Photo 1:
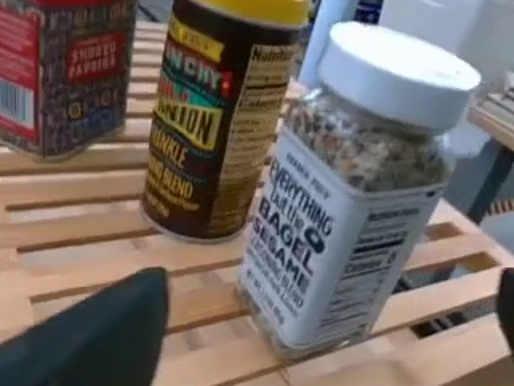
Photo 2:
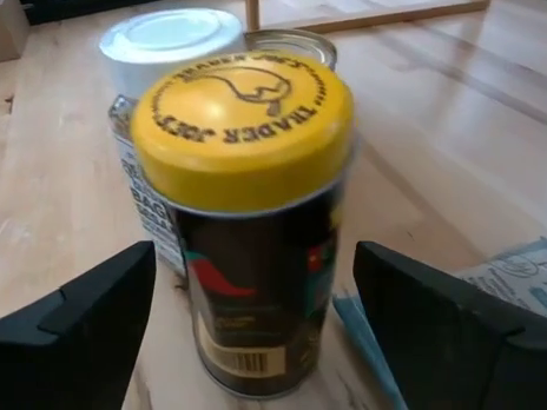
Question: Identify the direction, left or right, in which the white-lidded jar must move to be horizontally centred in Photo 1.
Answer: Left.

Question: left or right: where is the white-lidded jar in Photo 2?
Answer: Left.

